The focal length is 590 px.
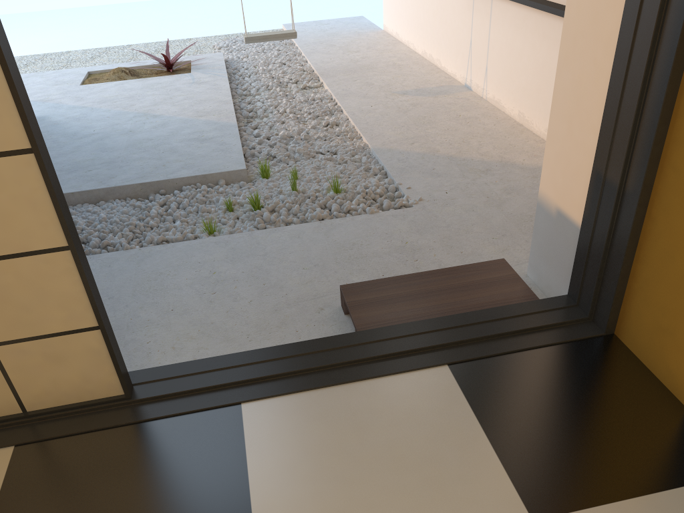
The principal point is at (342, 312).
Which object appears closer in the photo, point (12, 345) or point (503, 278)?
point (12, 345)

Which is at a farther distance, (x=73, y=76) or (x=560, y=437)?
(x=73, y=76)

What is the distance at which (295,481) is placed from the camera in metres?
1.56

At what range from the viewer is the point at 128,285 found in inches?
105

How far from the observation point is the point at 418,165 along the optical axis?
3576mm

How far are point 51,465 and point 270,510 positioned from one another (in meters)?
0.66

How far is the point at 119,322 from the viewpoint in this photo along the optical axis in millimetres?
2424

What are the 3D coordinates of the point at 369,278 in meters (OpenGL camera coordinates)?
(0.12, 0.15, -2.59)

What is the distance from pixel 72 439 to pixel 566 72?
6.45ft

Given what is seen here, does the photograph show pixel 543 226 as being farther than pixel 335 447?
Yes

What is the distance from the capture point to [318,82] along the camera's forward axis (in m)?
5.46

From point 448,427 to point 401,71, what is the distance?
14.7 feet

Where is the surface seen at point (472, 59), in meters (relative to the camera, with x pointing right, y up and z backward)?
(1.03, 2.00, -4.67)

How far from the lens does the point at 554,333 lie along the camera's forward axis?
6.49 feet

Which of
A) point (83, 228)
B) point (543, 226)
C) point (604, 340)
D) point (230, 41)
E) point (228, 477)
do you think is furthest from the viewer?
point (230, 41)

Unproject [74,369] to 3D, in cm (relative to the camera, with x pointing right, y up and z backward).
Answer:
(-79, -17, -174)

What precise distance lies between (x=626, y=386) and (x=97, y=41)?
12.1 meters

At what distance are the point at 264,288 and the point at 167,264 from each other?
545 millimetres

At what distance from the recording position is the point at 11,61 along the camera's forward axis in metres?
1.28

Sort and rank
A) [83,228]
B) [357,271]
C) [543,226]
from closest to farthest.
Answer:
[543,226], [357,271], [83,228]

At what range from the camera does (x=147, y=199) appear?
11.6ft

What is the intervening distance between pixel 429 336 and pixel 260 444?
69 cm

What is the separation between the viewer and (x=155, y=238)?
3046 mm
